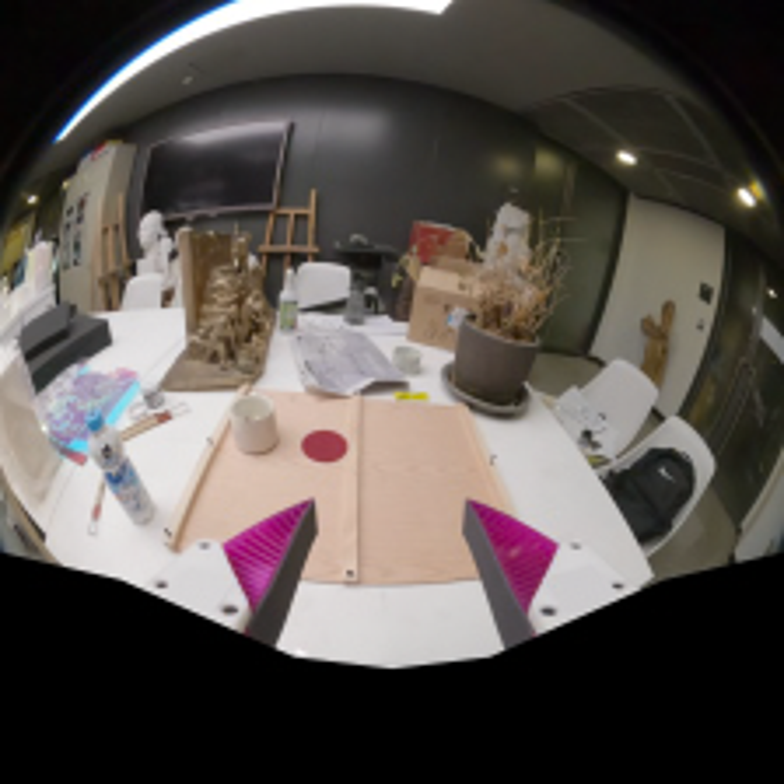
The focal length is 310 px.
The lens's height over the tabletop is 41.8 cm.
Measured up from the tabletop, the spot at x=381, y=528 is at 0.0 cm.
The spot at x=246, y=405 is 6.4 cm above the tabletop.
